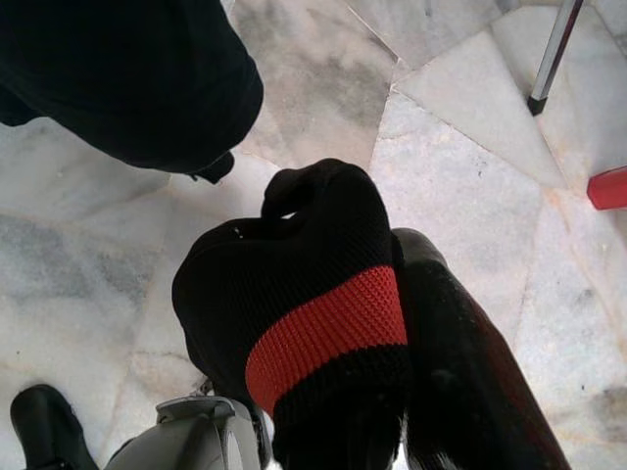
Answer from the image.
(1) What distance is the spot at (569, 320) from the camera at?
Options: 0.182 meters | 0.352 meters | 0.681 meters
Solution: 0.681 meters
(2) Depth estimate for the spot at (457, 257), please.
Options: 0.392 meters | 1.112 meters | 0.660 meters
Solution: 0.660 meters
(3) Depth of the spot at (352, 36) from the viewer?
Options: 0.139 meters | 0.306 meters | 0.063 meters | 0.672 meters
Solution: 0.672 meters
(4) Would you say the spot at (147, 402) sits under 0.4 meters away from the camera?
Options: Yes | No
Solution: No
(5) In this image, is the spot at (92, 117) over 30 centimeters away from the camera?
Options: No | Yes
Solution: No
